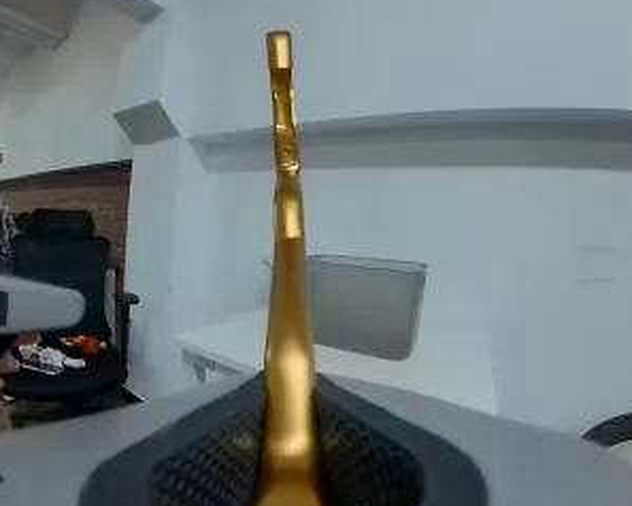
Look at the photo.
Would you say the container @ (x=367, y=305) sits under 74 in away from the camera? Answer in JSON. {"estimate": true}
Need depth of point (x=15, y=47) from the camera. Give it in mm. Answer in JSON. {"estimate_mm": 2625}
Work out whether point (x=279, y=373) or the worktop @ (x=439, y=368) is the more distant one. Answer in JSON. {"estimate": "worktop @ (x=439, y=368)"}
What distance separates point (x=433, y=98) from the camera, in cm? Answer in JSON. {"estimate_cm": 94.5}
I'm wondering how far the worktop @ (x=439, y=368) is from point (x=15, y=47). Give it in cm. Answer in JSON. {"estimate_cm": 541.1}
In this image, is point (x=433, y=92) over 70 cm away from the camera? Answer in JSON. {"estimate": true}
